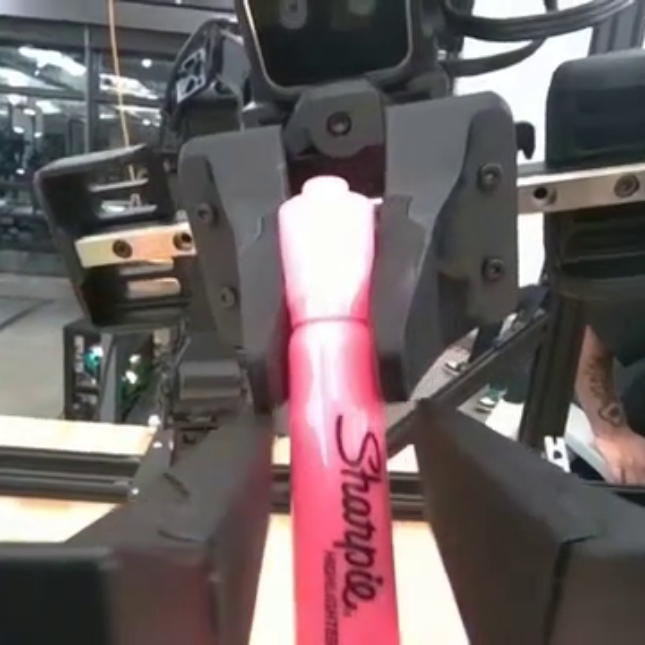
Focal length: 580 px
How far is the pink Sharpie marker from me, looking through this camera (centimetres)? Answer in a sentence.

The pink Sharpie marker is at a depth of 9.5 cm.

